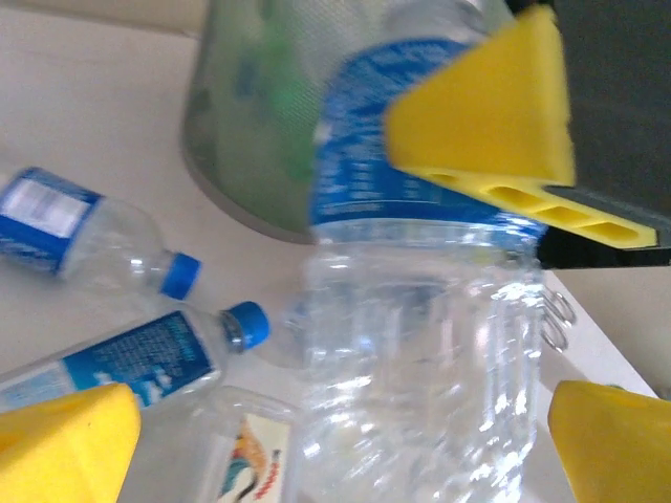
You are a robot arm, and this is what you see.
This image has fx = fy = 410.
Q: Pulled directly away from the camera, would the blue-capped bottle located at (x=425, y=278) lead the way ahead of the labelled bottle located at (x=76, y=235)?
A: No.
Q: Swiping the labelled bottle located at (x=76, y=235) toward the gripper: right or left, from the camera's view?
A: Right.
Q: If the blue-capped bottle located at (x=425, y=278) were pushed sideways until it fit snugly against the labelled bottle located at (x=76, y=235), which way would it travel in the photo, right or left?
A: Left.
Q: Were both items moved onto the same ray from the camera without changing their distances, which would be the occluded one, the blue-capped bottle located at (x=425, y=278) or the labelled bottle located at (x=76, y=235)?
A: The labelled bottle.
